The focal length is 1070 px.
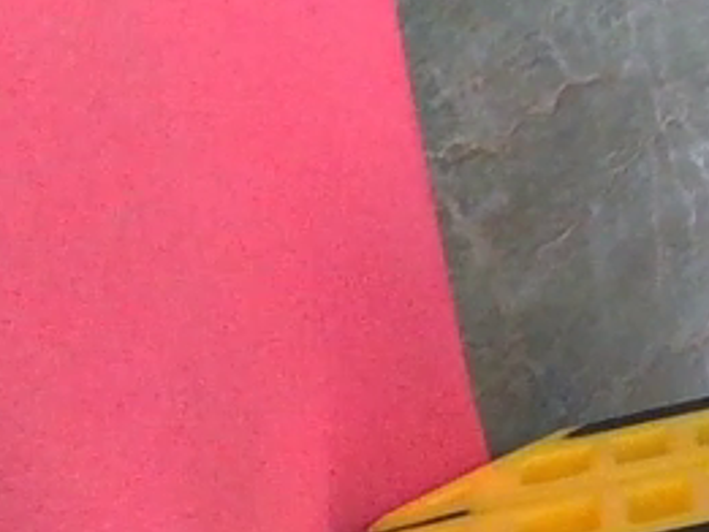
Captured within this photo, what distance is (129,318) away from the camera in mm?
117

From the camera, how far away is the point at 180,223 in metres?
0.121

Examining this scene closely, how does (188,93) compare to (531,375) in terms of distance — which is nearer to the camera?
(188,93)

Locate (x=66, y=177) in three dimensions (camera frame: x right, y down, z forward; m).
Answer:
(-0.028, -0.008, 0.112)

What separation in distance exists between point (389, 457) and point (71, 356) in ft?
0.158

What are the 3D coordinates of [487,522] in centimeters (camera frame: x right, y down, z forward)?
(1.7, 3.2, 13.0)

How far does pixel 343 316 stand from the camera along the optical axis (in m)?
0.137

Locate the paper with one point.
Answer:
[74, 232]

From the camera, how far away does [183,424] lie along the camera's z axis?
0.399 feet

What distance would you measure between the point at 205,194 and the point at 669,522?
64mm

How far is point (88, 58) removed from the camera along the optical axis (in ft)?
0.372

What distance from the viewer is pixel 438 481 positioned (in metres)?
0.150

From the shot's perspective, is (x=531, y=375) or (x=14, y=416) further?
(x=531, y=375)

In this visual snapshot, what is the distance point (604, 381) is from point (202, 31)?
9.2cm

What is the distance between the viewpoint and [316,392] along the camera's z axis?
0.135 m

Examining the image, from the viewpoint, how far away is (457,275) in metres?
0.153
